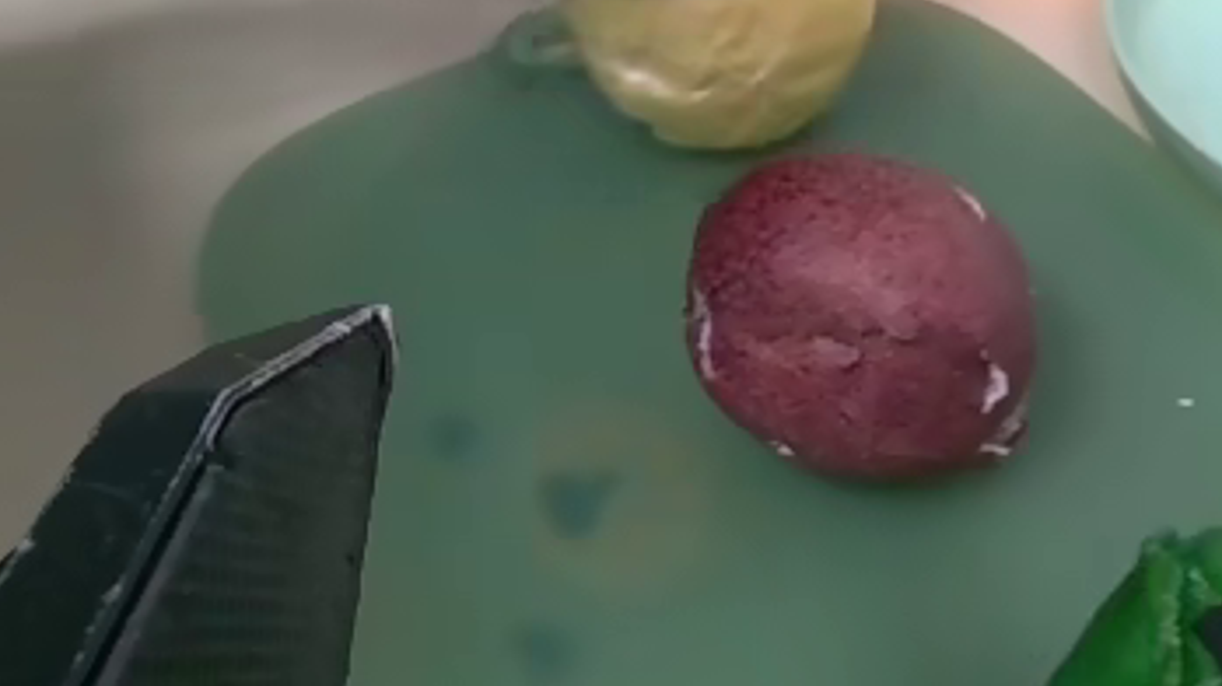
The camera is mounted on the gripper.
> If this picture were rotated 90 degrees clockwise, which of the red ball or the yellow pear would be further left?
the red ball
> Could the gripper sweep through the whole right half of the photo and hit the red ball?
yes
> Splitting the image down the middle and listing items per half, on which half's list, left or right, does the red ball not appear?
left
> Suppose you tipped the photo onto its side so its top edge faced right. Which of the red ball or the yellow pear would sit nearer the right edge?
the yellow pear
